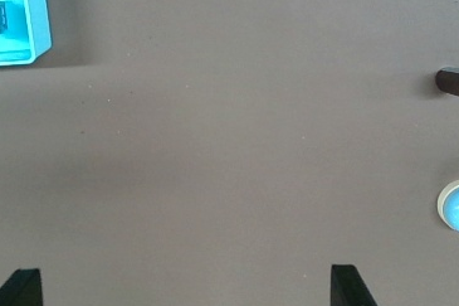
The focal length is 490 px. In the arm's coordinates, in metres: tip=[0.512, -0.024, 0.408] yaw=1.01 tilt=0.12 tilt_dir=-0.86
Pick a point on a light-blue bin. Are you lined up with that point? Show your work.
Light-blue bin: pixel (34, 13)
Going straight down, the gripper lands at: (223, 75)
Error right in the picture ≈ -0.196 m
Error up in the picture ≈ 0.079 m
Picture right, in the arm's axes = (cos(yaw), sin(yaw)) = (cos(1.01), sin(1.01)) = (0.532, 0.847)
Picture up, in the arm's axes = (-sin(yaw), cos(yaw)) = (-0.847, 0.532)
Move = error right × picture right + error up × picture up = -0.196 × (0.532, 0.847) + 0.079 × (-0.847, 0.532) = (-0.171, -0.124) m
Goal = tip + move = (0.512, -0.024) + (-0.171, -0.124) = (0.341, -0.148) m
Distance to move = √((-0.171)² + (-0.124)²) = 0.211 m
Lined up (within 0.02 m)? 0.211 ≥ 0.02, so no
